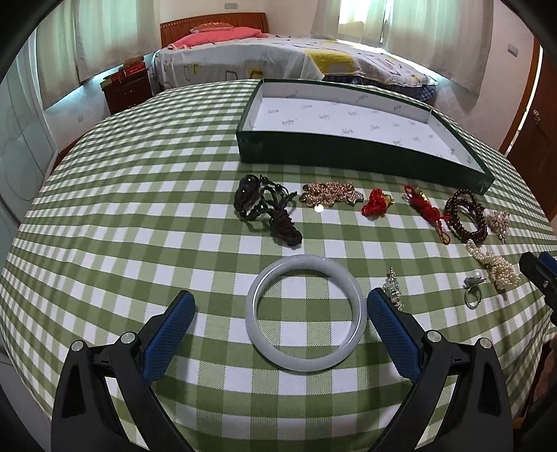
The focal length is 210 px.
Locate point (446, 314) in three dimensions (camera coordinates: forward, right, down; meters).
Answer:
(0.111, 0.120, 0.059)

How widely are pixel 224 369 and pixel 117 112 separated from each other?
221.4 cm

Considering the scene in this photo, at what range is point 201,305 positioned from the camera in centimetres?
11.6

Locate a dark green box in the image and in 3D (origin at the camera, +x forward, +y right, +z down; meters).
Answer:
(362, 153), at (0.177, 0.075, -0.073)

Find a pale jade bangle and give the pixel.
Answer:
(306, 313)

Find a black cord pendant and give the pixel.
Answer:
[265, 209]

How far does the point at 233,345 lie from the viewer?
104mm

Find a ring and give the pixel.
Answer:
[473, 292]

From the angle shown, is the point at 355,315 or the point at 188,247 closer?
the point at 355,315

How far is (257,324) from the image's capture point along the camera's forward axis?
10.8 cm

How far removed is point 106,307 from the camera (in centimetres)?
10.6

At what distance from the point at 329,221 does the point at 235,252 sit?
0.236ft

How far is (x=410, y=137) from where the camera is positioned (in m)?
0.26

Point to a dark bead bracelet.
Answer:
(464, 217)

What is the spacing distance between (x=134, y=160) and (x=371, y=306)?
0.28 meters

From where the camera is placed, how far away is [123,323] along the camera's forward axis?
10.2cm

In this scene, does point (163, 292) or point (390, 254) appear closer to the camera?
point (163, 292)

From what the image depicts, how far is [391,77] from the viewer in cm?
71.1

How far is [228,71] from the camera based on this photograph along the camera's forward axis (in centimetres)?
69.3

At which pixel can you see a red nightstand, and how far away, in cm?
(127, 90), 120.4 cm

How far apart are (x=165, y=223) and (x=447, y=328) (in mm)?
226

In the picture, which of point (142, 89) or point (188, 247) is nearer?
point (188, 247)

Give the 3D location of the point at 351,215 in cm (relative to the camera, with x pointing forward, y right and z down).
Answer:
(16.2, 5.5, -1.4)
